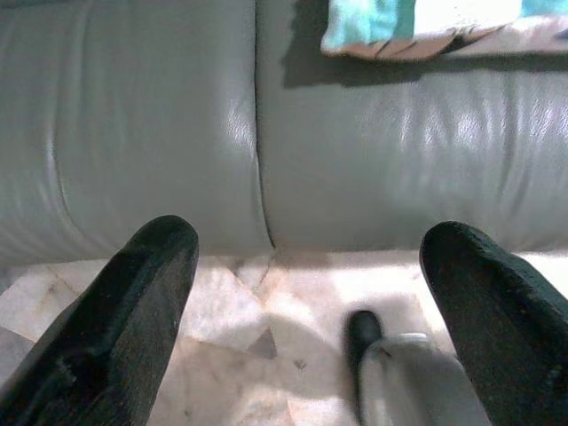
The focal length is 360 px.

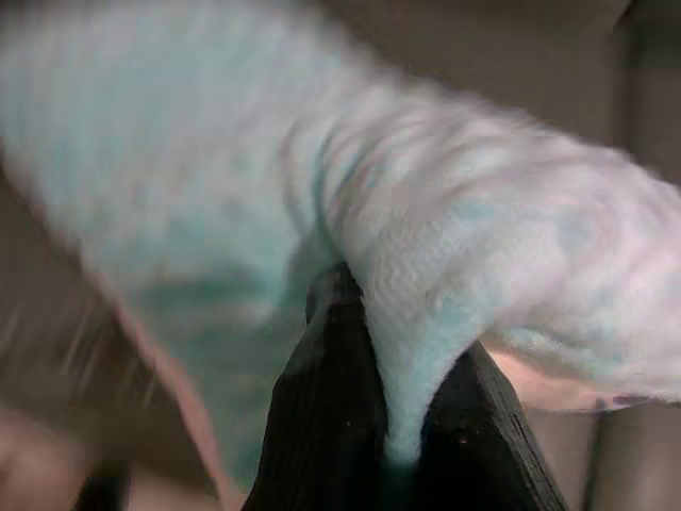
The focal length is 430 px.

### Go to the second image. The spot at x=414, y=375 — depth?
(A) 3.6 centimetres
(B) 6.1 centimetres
B

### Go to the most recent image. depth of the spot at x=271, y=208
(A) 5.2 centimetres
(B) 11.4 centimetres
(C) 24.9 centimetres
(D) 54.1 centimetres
B

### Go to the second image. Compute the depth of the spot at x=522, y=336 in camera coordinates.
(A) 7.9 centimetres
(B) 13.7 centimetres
A

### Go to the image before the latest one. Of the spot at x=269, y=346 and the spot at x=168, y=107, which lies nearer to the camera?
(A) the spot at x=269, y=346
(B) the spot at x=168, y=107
B

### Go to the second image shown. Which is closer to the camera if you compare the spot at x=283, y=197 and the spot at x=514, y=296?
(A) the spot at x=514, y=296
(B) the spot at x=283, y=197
A

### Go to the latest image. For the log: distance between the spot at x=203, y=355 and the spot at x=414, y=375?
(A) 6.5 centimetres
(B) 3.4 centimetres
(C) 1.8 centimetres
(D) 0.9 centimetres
A

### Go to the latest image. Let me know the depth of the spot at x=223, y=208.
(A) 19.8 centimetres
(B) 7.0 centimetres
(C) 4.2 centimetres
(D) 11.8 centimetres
D

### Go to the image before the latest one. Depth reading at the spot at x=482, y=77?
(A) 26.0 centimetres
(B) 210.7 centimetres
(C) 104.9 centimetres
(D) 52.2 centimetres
A

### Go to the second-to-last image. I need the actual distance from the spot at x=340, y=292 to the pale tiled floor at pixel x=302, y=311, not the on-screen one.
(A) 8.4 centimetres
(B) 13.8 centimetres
A

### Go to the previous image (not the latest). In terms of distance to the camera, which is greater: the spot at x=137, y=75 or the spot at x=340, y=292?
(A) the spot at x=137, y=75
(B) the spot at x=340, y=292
B

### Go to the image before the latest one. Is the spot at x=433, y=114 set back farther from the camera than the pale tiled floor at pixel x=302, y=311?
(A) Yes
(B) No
B

